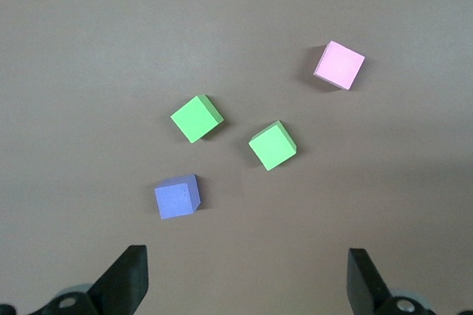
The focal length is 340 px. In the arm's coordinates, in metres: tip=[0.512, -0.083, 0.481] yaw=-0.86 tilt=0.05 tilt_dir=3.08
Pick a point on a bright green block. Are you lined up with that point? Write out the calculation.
Bright green block: pixel (273, 146)
Where the gripper would land: (272, 143)
Offset right in the image ≈ 0.002 m
Offset up in the image ≈ -0.005 m
Image right, in the arm's axes = (cos(yaw), sin(yaw)) = (cos(-0.86), sin(-0.86)) = (0.652, -0.758)
Image up, in the arm's axes = (-sin(yaw), cos(yaw)) = (0.758, 0.652)
Move = offset right × image right + offset up × image up = 0.002 × (0.652, -0.758) + (-0.005) × (0.758, 0.652) = (-0.002, -0.005) m
New position = tip + move = (0.512, -0.083) + (-0.002, -0.005) = (0.510, -0.088) m
Length of the move = √((-0.002)² + (-0.005)²) = 0.005 m
Lined up (within 0.02 m)? 0.005 < 0.02, so yes
